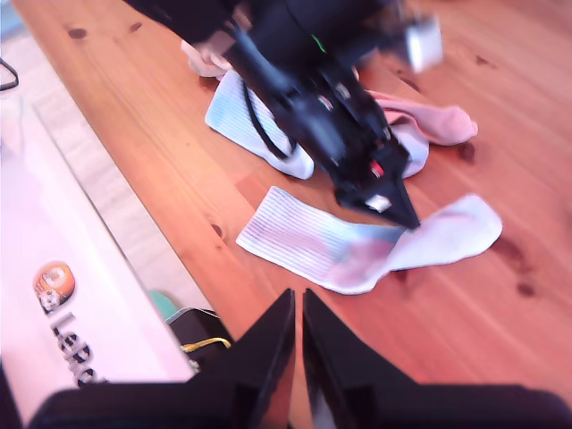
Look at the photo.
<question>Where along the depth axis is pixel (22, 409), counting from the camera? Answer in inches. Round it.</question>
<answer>12</answer>
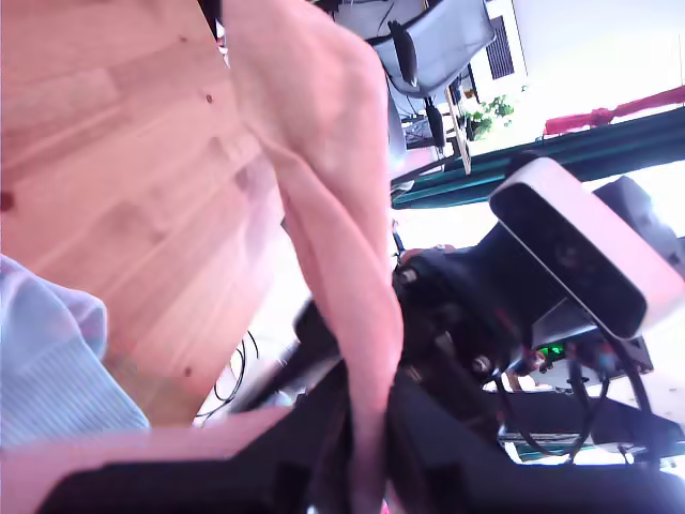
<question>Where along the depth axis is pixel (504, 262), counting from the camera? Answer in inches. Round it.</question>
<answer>8</answer>
